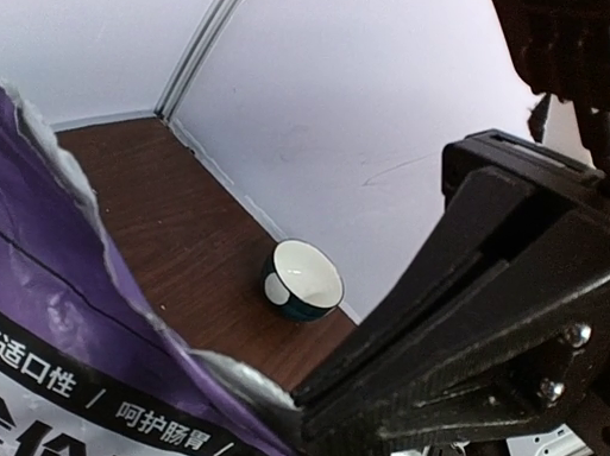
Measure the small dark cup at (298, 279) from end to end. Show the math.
Physical span: about 10.6 cm
Opposite edges: (271, 252), (330, 311)
Span in the image = sqrt((330 - 271)^2 + (311 - 252)^2) = 83 px
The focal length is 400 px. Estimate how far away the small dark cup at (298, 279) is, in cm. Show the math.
Distance from the camera = focal length * physical span / span in the image = 400 * 10.6 / 83 = 51.1 cm
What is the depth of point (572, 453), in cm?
34.0
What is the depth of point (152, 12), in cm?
48.7
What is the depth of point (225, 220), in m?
0.592
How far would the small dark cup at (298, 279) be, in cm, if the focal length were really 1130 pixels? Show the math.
Distance from the camera = focal length * physical span / span in the image = 1130 * 10.6 / 83 = 144.3 cm
